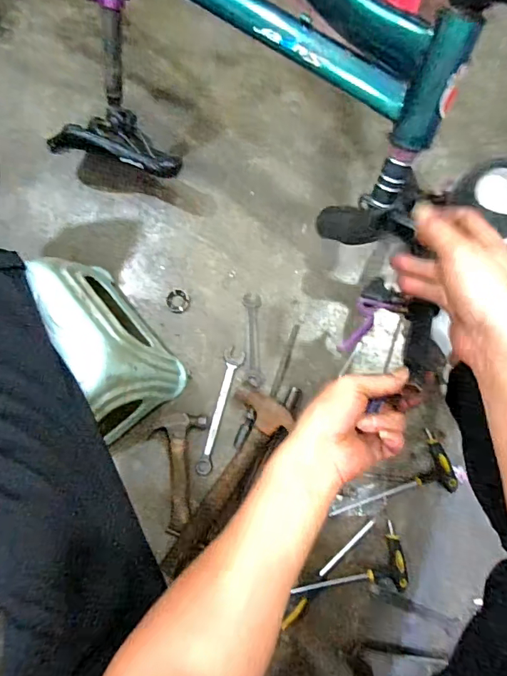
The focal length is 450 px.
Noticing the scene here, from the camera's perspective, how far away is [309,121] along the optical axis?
2.788 feet

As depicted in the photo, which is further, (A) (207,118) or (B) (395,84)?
(A) (207,118)

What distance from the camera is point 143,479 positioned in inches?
29.80

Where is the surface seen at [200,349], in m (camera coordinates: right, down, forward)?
(-0.092, 0.020, 0.790)

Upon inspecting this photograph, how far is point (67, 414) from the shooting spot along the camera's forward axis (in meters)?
0.527

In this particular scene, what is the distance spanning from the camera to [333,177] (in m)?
0.828

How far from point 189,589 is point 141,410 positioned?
0.417m

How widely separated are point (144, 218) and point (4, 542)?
57.1cm

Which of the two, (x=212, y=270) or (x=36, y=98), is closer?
(x=212, y=270)

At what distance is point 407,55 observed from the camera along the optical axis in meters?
0.466

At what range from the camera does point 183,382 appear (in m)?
0.779

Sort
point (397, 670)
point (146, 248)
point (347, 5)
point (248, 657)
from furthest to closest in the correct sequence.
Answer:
1. point (146, 248)
2. point (397, 670)
3. point (347, 5)
4. point (248, 657)

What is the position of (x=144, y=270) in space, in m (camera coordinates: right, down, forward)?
(-0.196, -0.122, 0.821)

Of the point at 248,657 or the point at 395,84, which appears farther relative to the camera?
the point at 395,84

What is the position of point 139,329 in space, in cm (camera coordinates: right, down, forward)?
(-18.2, -1.3, 72.3)

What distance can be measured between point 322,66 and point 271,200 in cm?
31.4

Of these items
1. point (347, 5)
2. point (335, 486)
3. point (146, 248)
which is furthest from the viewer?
point (146, 248)

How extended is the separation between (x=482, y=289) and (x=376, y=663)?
0.645 m

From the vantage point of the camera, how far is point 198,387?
77.5cm

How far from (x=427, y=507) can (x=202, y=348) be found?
450 millimetres

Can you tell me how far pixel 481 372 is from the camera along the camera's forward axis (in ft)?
1.105

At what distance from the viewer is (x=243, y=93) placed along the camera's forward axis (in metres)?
0.865

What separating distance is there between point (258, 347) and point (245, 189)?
11.51 inches
